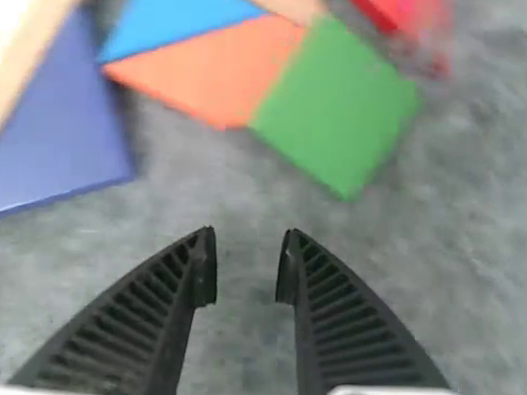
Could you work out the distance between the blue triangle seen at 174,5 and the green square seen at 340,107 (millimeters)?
53
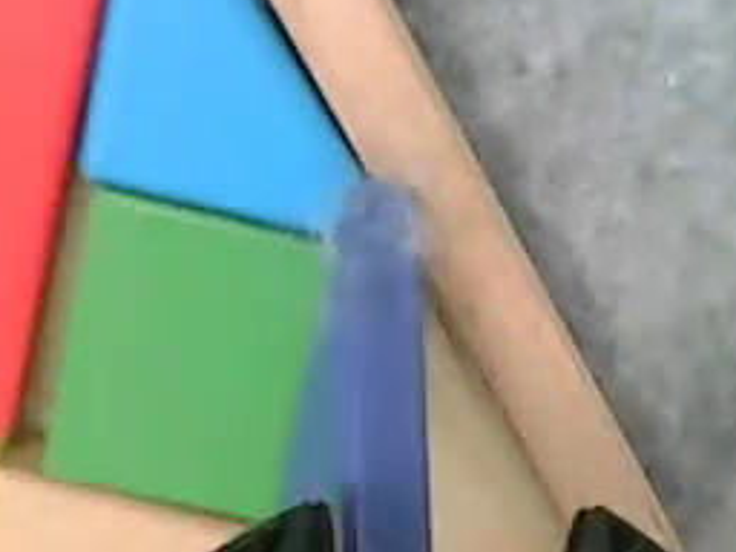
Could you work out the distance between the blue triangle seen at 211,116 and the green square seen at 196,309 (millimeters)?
21
